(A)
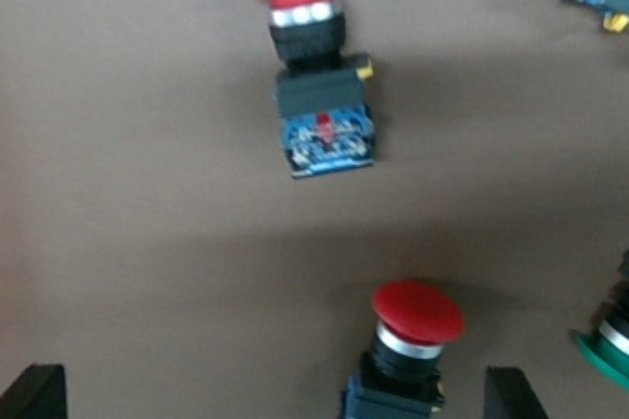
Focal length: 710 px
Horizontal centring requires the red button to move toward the left.
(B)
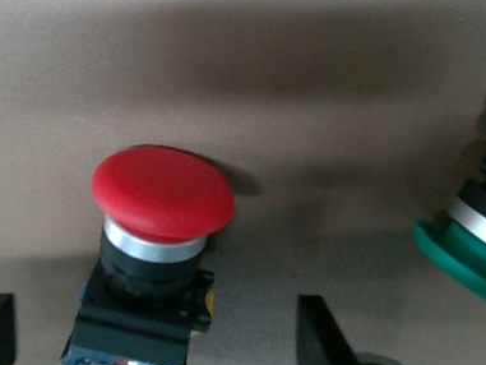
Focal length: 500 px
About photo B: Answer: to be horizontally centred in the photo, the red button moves right.
